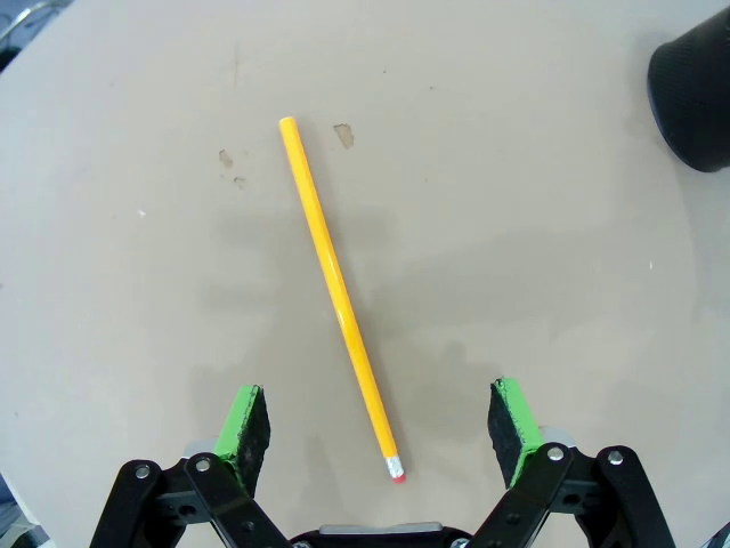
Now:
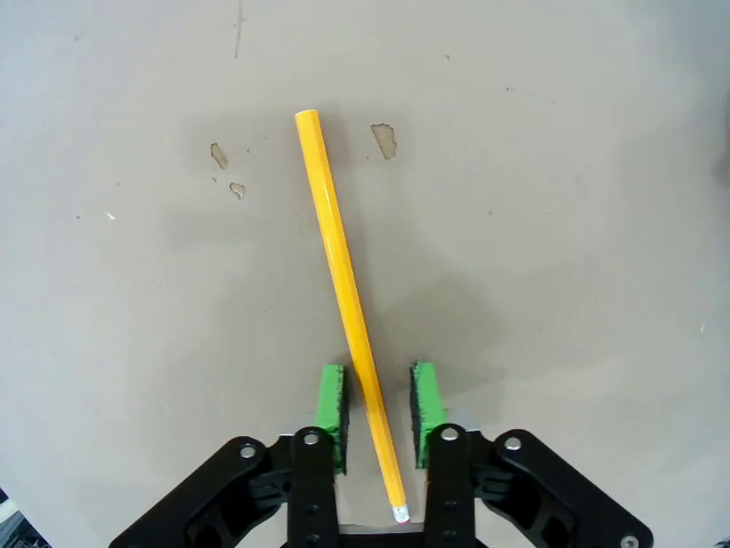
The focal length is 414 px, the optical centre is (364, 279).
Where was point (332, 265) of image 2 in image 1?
[313, 230]
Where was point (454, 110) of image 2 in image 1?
[394, 108]
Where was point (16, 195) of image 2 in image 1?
[60, 205]
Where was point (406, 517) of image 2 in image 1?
[400, 471]
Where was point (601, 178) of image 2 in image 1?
[519, 144]
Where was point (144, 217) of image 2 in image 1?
[168, 211]
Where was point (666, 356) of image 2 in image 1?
[619, 294]
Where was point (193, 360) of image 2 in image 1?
[206, 326]
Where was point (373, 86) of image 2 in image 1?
[333, 98]
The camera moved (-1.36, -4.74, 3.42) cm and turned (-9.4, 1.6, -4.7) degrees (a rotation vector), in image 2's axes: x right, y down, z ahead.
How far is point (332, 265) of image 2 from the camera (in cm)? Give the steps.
In image 1: (313, 230)
Lens distortion: small
Corrected for the turn = (313, 230) rotated by (9.4, -1.6, 4.7) degrees = (306, 154)
Parallax in y = 154 - 265 = -111 px
Pixels from centre = 154 - 279 = -125 px
Depth = (focal length * move down - pixels from centre * move ahead) / parallax = (414 * (-4.74) - (-125) * 3.42) / (-111) = (-1962.36 - (-427.5)) / (-111) = -1534.86 / (-111) = 13.8 cm
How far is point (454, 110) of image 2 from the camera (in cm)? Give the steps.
In image 1: (394, 108)
Lens distortion: too large to triangulate
Depth by eye ~ 12.6 cm
